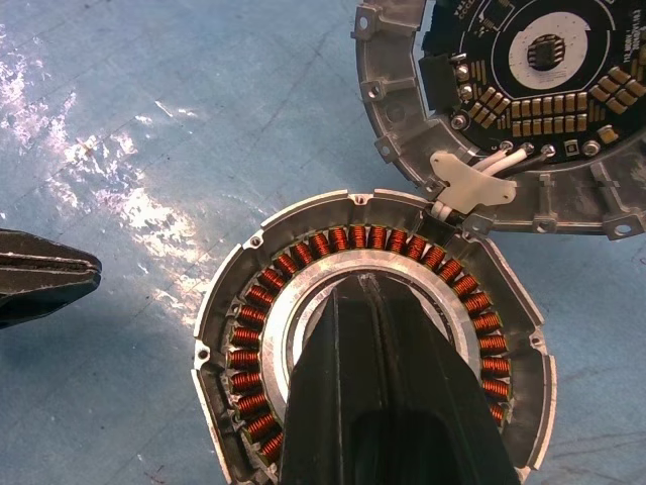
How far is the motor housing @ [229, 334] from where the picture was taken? About 11.5 centimeters
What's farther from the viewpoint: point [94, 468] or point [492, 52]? Point [94, 468]
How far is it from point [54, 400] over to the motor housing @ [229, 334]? About 7.0 centimeters
